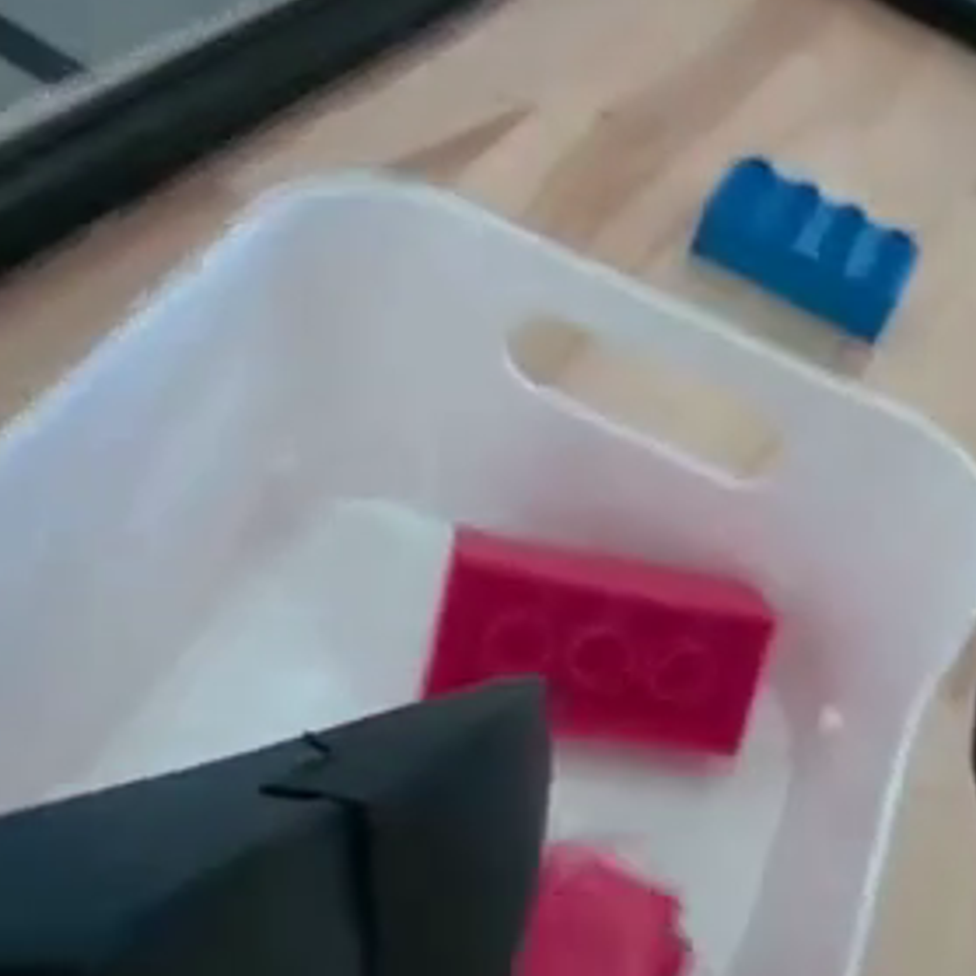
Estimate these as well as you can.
Query: What depth direction, closer to the camera or farther from it, takes the white tray @ (x=932, y=519) to the blue block @ (x=809, y=250)?
Result: Farther.
Query: The blue block @ (x=809, y=250) doesn't move. Which direction in the frame, up or down, does the white tray @ (x=932, y=519) have to travel to reach it?
Result: Up.
Query: width of the blue block @ (x=809, y=250) more than 5 cm? Reply YES or NO.
Result: NO.
